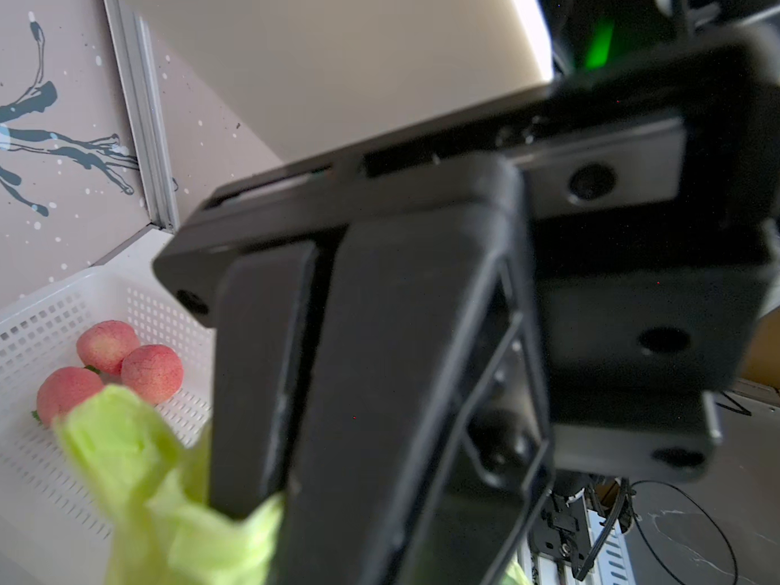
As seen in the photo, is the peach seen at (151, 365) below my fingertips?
No.
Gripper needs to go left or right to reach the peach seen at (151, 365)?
Left.
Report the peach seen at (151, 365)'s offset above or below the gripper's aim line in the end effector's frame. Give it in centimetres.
Down 15 cm.
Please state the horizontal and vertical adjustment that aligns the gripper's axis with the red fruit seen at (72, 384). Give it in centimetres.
Left 31 cm, then down 15 cm.
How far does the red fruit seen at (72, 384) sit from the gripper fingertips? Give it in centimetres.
Approximately 44 cm.
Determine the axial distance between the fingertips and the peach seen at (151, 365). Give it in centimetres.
Approximately 32 cm.
